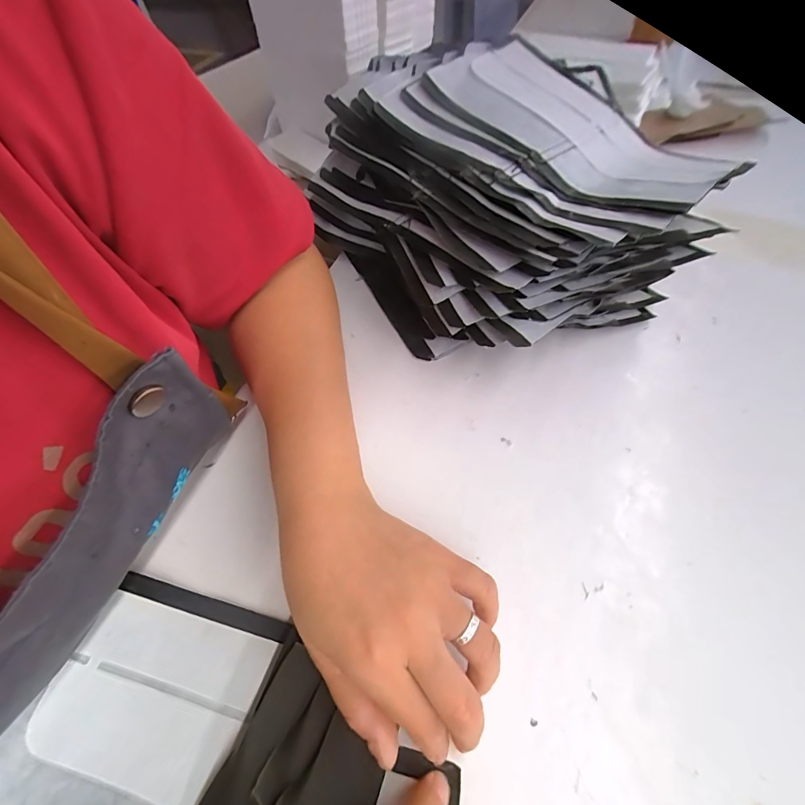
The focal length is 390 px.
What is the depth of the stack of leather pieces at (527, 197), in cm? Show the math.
Opposite edges: (310, 178), (739, 175)
Physical size ~ 35.2 cm
Size in pixels = sqrt((739 - 310)**2 + (178 - 175)**2) = 429 px
Depth = focal length * physical size / size in pixels = 390 * 35.2 / 429 = 32.0 cm
